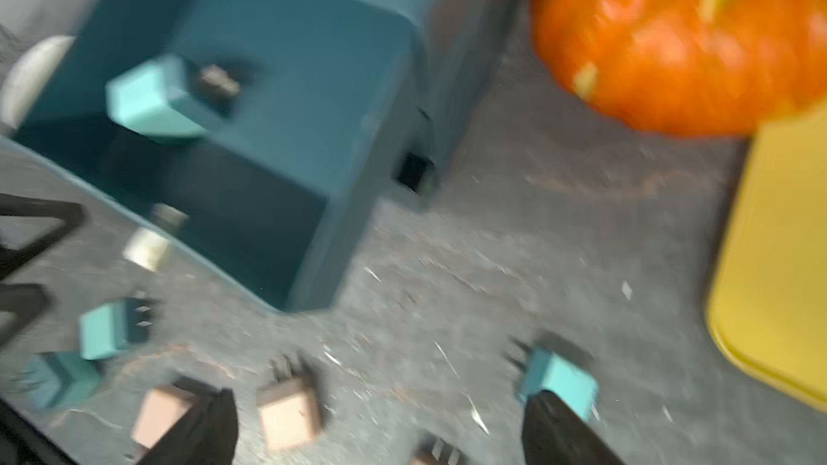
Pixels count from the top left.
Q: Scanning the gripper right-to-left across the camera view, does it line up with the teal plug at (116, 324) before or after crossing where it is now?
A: after
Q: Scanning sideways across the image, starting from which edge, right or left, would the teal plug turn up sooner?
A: left
